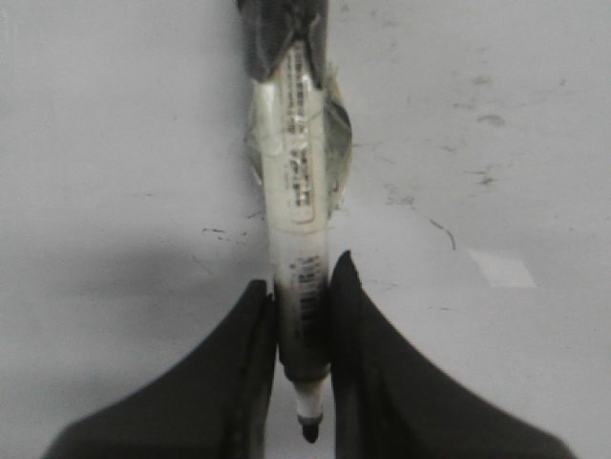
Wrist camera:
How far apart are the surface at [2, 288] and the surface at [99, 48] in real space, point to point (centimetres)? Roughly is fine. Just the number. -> 11
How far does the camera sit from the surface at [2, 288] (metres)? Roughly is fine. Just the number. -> 0.19
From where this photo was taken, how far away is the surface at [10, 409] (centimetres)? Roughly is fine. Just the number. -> 23
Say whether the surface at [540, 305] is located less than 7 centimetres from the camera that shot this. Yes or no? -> No.
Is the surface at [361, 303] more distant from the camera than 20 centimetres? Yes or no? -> No.
